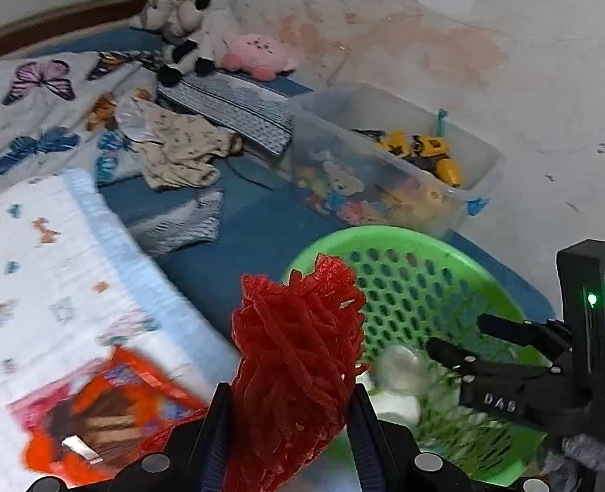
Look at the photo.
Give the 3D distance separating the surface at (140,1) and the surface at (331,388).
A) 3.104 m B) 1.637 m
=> B)
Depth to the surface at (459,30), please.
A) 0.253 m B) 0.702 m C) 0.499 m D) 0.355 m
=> B)
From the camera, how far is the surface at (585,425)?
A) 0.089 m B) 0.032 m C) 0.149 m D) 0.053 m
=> C)
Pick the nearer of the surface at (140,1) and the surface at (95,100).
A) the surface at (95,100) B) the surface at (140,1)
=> A)
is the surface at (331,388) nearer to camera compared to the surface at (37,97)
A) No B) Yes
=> B)
